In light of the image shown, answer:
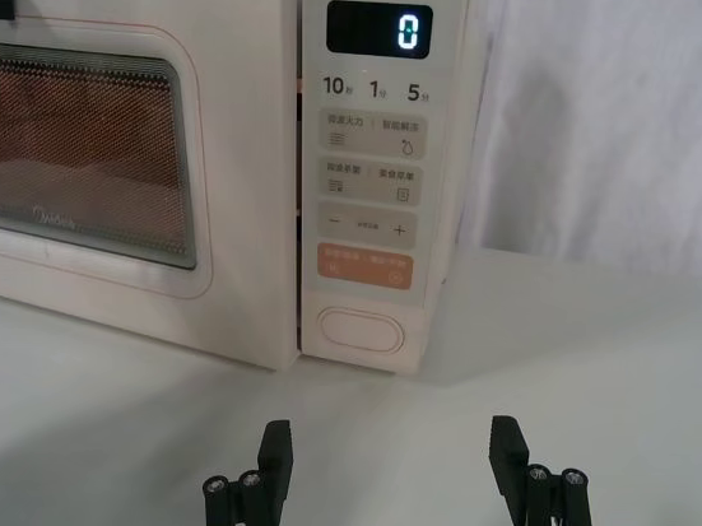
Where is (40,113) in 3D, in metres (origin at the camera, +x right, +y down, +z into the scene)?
(-0.198, -0.095, 0.324)

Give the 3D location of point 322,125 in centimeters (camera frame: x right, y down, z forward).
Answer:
(-1.5, -7.5, 27.5)

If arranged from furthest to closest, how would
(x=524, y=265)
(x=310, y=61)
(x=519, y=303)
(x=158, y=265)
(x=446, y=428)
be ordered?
1. (x=524, y=265)
2. (x=519, y=303)
3. (x=158, y=265)
4. (x=446, y=428)
5. (x=310, y=61)

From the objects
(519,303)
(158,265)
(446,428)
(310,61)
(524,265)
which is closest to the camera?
(310,61)

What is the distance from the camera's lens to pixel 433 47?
245 mm

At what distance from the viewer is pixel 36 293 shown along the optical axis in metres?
0.40

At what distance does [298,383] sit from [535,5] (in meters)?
0.47

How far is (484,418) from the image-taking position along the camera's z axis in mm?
317

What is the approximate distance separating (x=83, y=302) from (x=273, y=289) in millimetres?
162

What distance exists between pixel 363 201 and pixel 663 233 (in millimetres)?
466

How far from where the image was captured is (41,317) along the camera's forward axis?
393 mm

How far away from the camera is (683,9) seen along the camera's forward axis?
1.636 feet

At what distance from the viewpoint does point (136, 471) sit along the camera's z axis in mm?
270

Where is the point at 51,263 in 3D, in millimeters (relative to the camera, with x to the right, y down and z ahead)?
(-221, 0, 375)

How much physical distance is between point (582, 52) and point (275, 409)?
48.8 cm

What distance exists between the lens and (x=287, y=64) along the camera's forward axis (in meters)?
0.27

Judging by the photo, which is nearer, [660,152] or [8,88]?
[8,88]

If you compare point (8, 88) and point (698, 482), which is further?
point (8, 88)

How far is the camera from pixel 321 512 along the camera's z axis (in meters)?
0.25

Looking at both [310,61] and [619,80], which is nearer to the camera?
[310,61]

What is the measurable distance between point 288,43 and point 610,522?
30.1cm

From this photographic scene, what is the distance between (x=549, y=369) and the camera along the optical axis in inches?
14.40

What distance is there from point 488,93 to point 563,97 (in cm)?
8.3
